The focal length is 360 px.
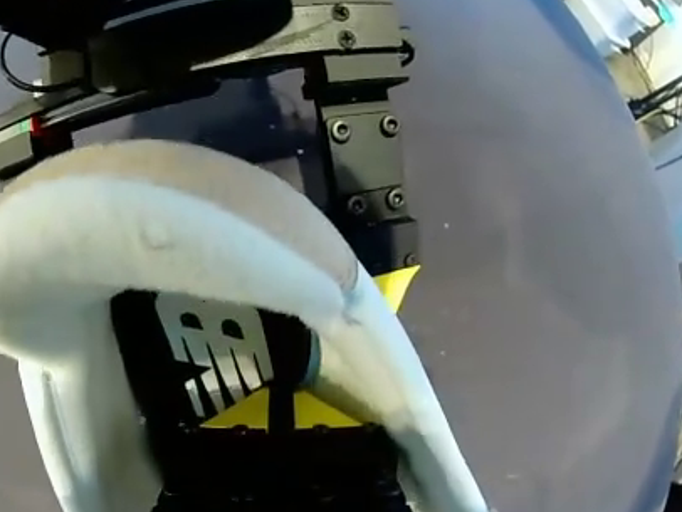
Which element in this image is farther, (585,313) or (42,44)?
(585,313)

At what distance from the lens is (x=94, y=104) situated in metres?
0.072

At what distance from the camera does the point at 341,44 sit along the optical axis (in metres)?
0.075

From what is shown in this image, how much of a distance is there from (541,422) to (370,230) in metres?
0.157

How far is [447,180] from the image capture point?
0.164m

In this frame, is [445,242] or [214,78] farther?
[445,242]

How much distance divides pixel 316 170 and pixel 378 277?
0.245ft

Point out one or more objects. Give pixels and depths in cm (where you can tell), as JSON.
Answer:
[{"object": "insole", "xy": [210, 350], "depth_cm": 9.9}, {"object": "shoe", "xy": [170, 222]}]

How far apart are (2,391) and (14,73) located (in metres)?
0.192

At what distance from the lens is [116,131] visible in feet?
0.447

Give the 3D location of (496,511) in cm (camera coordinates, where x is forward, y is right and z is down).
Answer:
(14.4, 9.2, 13.7)

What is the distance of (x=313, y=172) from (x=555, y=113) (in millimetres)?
173

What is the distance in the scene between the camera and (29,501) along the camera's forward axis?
0.096 meters

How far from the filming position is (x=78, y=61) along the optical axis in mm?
64

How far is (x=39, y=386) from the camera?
45mm

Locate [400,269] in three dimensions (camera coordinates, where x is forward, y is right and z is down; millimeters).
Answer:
(95, 16, 4)

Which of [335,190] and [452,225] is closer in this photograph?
[335,190]

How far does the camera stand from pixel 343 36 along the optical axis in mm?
75
